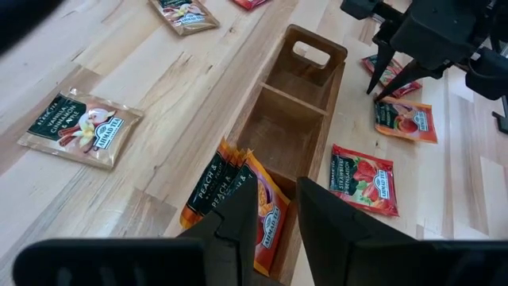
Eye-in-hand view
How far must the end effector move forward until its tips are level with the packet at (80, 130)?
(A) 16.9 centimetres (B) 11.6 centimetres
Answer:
(B)
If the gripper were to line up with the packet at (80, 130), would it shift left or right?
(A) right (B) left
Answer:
(B)
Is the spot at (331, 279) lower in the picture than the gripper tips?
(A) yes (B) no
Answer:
(A)
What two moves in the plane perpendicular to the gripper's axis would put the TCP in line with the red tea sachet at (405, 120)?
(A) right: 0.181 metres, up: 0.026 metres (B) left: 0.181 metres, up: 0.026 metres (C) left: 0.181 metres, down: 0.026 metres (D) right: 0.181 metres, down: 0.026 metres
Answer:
(D)
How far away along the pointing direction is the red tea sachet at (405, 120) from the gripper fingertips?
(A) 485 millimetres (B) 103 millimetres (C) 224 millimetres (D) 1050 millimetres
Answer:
(C)
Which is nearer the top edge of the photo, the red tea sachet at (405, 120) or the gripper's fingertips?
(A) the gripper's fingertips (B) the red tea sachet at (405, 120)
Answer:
(B)
